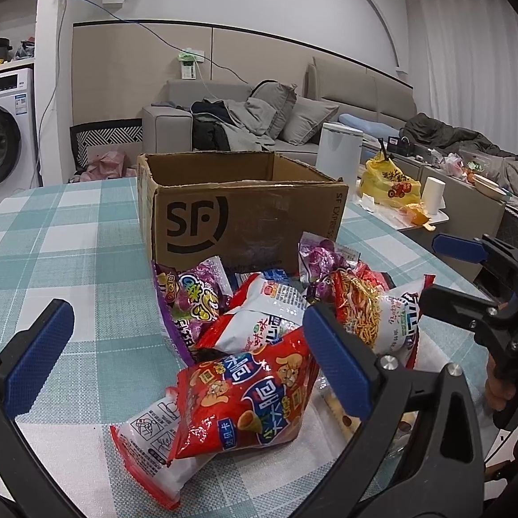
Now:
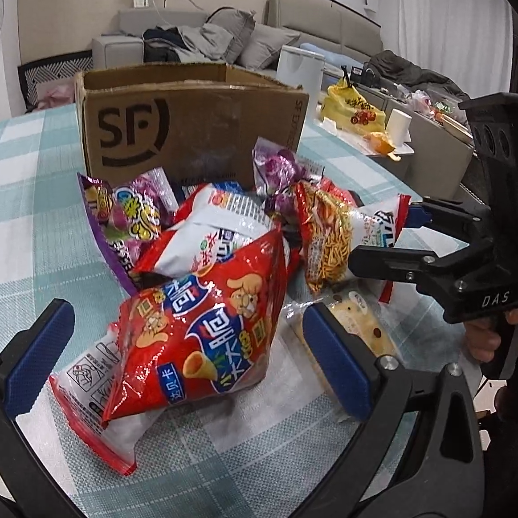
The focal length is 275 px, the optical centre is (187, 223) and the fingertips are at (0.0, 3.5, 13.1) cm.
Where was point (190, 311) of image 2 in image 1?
[246, 380]
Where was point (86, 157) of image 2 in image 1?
[153, 243]
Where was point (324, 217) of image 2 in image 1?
[357, 302]
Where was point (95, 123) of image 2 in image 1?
[164, 215]
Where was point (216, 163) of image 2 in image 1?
[265, 252]
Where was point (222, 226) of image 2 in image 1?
[272, 313]
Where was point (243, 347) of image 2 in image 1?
[284, 409]
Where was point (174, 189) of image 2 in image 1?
[228, 275]
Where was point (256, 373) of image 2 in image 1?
[291, 431]
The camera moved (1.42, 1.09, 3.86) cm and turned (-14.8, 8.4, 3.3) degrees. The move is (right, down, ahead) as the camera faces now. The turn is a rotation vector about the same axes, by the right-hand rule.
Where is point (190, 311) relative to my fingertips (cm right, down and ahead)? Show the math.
In image 1: (246, 380)
Lens distortion: too large to triangulate
Estimated depth ~ 11.4 cm
Right of the camera ~ 0.1 cm
Down from the camera ~ 3.8 cm
From the fingertips = (right, down, depth) - fingertips = (0.1, 3.8, 11.4) - (0.0, 3.5, 13.1) = (0.1, 0.3, -1.7) cm
Between the fingers? yes
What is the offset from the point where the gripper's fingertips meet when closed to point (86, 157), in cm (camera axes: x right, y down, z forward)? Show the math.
In image 1: (153, 243)
Lens distortion: too large to triangulate
Estimated depth ~ 23.9 cm
Right of the camera ~ -9.5 cm
Down from the camera ~ -6.2 cm
From the fingertips = (right, down, depth) - fingertips = (-9.5, -6.2, 23.9) - (0.0, 3.5, 13.1) = (-9.5, -9.7, 10.8) cm
Between the fingers? no
